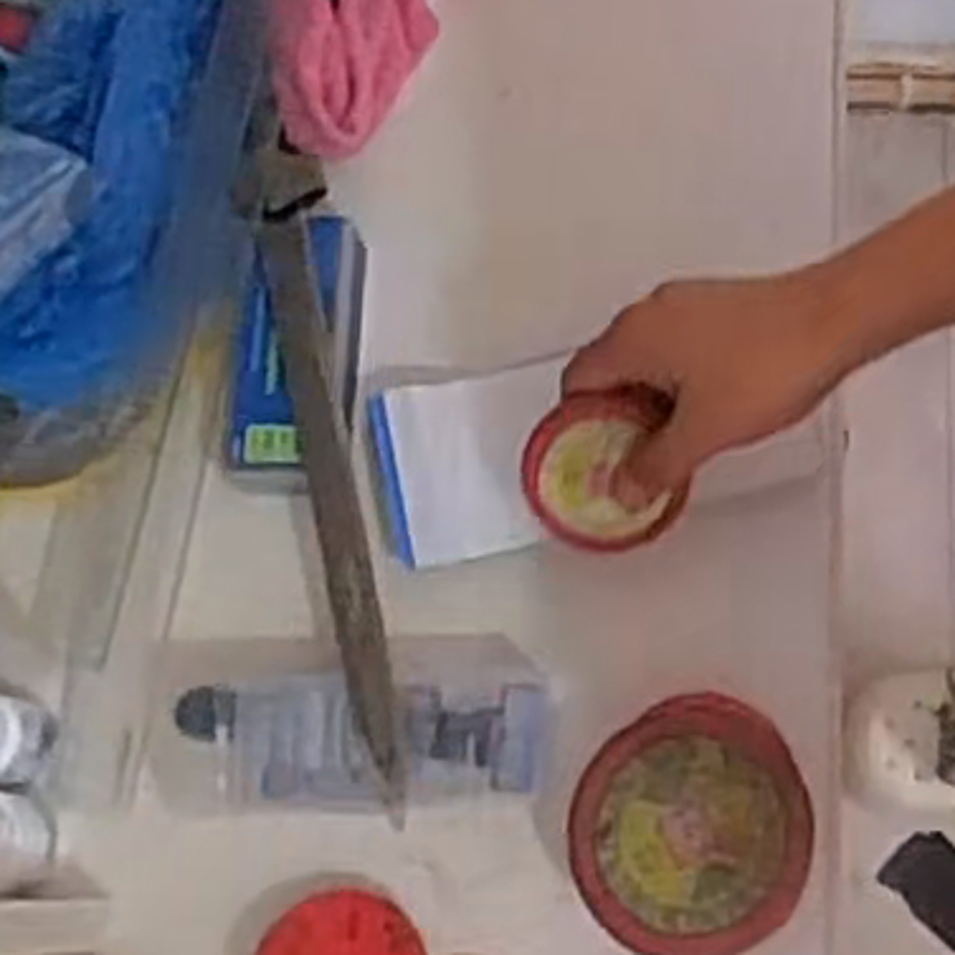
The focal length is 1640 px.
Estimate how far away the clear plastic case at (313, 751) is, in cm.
63.9
